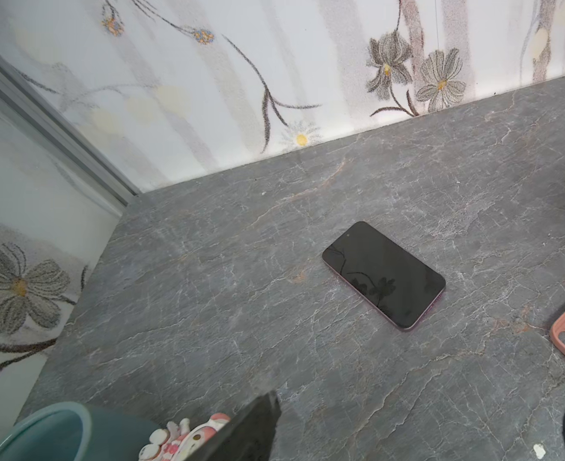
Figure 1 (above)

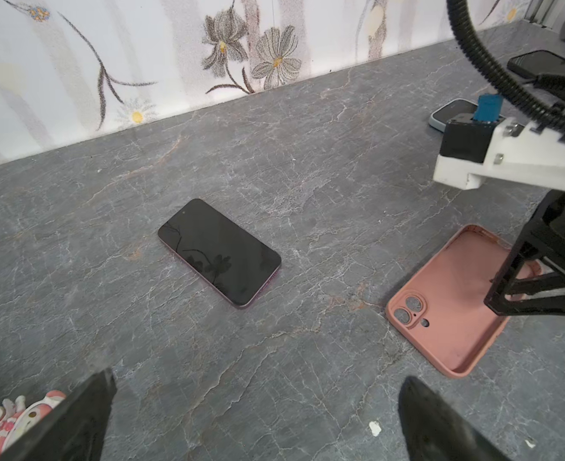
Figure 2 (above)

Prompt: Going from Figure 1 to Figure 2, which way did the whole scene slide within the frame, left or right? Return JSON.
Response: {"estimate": "left"}

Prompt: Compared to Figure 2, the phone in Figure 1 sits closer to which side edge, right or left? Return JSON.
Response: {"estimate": "right"}

